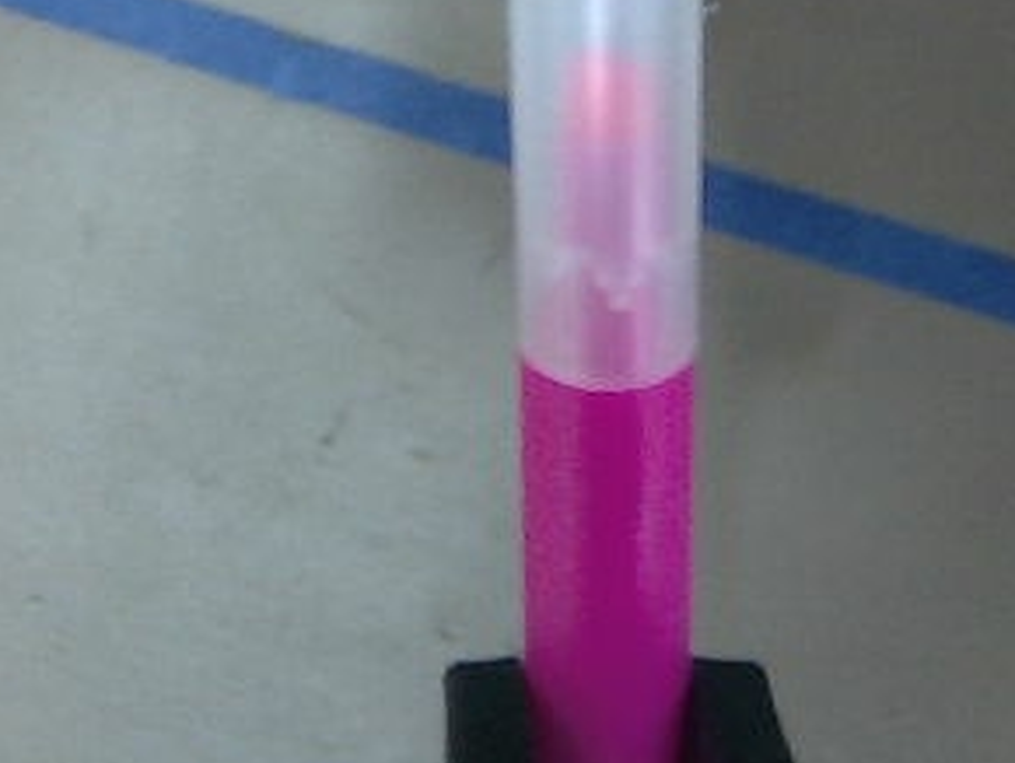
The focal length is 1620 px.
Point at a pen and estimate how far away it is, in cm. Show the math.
Pixel: (603, 1)
Endpoints: (523, 472), (691, 472)
Apparent span = 691 - 523 = 168 px
Actual span ~ 1.6 cm
Depth = focal length * actual span / apparent span = 1620 * 1.6 / 168 = 15.4 cm
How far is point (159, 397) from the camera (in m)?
0.256
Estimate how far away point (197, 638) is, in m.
0.267
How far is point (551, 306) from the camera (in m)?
0.149
